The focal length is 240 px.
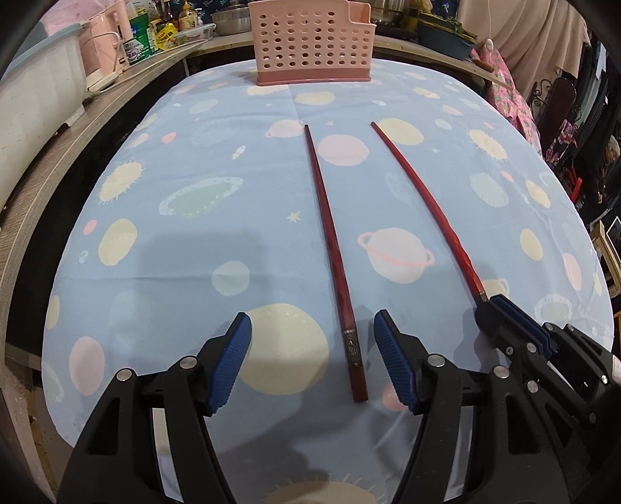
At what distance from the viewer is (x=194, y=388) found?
64 mm

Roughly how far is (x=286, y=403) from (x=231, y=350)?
0.04 m

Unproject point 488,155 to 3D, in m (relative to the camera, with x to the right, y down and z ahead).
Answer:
(0.217, -0.117, 0.215)

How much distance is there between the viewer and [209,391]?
0.209ft

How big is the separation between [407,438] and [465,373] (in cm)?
5.9

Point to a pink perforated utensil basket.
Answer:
(314,42)

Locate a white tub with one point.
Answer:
(35, 89)

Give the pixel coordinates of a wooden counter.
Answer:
[51,163]

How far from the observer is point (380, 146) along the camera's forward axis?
207 mm

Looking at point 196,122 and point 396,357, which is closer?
point 396,357

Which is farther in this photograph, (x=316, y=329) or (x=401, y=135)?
(x=401, y=135)

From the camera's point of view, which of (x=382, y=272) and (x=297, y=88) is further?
(x=297, y=88)

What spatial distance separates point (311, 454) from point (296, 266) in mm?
110

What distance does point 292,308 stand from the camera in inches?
5.17

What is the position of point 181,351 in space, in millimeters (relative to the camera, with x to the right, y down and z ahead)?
(-76, 59, 116)

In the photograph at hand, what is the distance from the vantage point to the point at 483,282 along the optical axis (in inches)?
5.38

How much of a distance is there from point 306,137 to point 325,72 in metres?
0.18

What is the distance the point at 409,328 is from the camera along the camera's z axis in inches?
4.87

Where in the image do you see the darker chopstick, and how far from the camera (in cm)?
[330, 248], 14.8 cm

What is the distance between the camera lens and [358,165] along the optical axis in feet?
0.63

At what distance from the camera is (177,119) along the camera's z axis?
0.25 meters
